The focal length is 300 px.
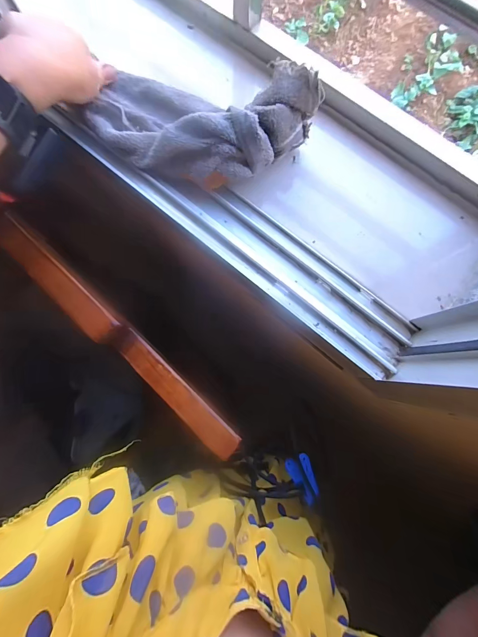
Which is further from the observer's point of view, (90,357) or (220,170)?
(90,357)

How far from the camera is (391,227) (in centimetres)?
48.7

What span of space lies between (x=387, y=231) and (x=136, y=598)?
0.544 meters

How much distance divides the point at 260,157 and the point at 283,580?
0.388m

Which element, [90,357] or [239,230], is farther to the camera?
[90,357]

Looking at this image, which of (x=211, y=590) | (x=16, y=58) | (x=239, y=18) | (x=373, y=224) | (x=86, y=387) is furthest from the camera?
(x=86, y=387)

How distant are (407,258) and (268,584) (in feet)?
1.644

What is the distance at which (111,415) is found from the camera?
0.710 meters

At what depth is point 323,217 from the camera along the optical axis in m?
0.560

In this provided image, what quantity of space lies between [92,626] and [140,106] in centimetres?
46.4

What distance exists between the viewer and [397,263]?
0.535 meters

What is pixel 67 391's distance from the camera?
0.590 meters

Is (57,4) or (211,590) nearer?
(211,590)

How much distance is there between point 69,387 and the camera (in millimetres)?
594

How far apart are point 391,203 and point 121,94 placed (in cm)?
39.9

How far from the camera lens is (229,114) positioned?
277 mm

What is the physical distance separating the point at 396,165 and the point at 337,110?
0.103m

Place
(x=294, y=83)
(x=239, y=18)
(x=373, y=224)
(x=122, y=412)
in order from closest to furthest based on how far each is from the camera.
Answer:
1. (x=294, y=83)
2. (x=239, y=18)
3. (x=373, y=224)
4. (x=122, y=412)

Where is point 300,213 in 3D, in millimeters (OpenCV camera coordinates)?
(119, -204, 576)

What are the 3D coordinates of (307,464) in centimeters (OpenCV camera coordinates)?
(8.8, 18.8, 38.1)

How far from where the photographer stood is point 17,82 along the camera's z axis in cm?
22.8

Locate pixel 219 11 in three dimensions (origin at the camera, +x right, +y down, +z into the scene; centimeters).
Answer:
(-2.6, -40.2, 38.7)

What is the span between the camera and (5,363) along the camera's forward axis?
1.589 feet
